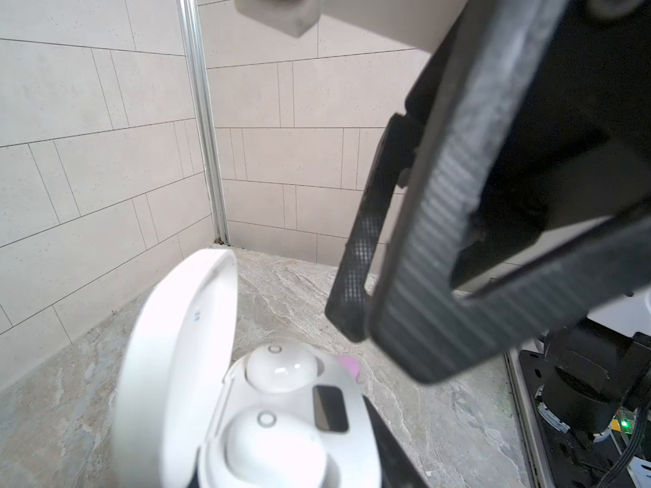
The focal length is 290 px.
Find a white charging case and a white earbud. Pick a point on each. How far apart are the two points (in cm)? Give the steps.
White charging case: at (195, 445), depth ≈ 6.8 cm
White earbud: at (276, 454), depth ≈ 6.0 cm
Gap in the image plane ≈ 2.0 cm
Depth gap = 6.8 − 6.0 = 0.8 cm
Distance = √(gap in the image plane² + depth gap²) = √(2.0² + 0.8²) = 2.2 cm
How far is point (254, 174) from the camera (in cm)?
80.0
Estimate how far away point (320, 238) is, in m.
0.797
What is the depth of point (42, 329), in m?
0.519
